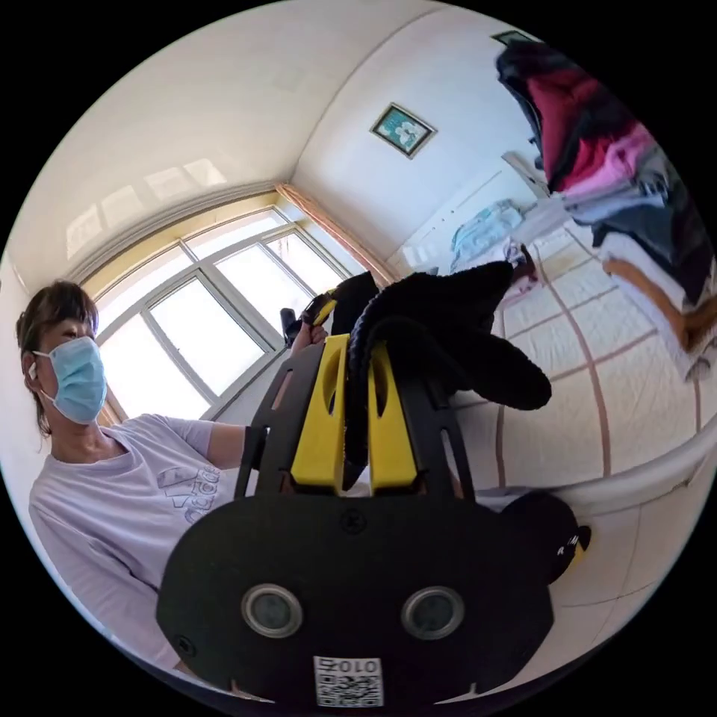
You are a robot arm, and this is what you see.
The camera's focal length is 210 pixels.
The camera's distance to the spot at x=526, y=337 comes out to 0.40 m.
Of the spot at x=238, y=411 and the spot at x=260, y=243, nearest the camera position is the spot at x=238, y=411.
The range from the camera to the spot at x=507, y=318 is 0.52 m.
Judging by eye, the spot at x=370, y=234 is 2.18 m from the camera.
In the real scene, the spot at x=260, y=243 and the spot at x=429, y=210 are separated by 1.83 m, point to point.
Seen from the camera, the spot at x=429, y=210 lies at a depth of 1.71 m.
